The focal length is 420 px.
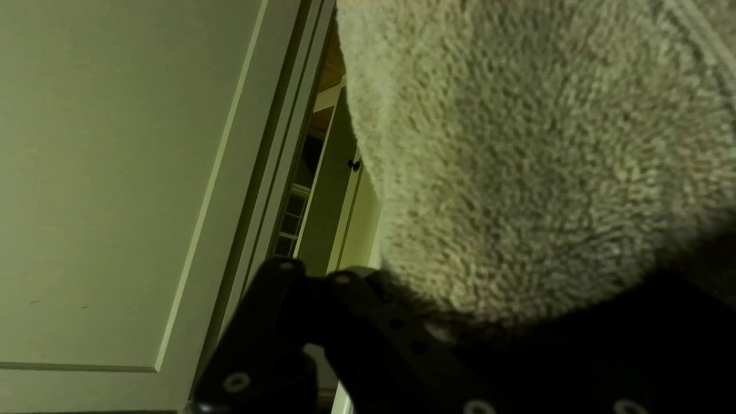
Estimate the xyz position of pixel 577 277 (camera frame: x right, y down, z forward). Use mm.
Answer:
(51, 17, 104)

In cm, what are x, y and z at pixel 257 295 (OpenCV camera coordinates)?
(-3.0, 2.3, 11.3)

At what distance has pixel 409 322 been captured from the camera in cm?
9.6

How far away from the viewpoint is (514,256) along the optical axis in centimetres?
10.7

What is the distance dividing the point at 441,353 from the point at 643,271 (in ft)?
0.186

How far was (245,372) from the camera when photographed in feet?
0.282

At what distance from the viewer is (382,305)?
10.5 cm

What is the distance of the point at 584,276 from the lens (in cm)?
10.4

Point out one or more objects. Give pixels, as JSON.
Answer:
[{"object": "brown terry towel", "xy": [535, 144]}]

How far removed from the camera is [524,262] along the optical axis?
10.7 centimetres

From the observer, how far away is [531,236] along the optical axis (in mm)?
107

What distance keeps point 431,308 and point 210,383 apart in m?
0.056

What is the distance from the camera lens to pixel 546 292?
0.350 feet
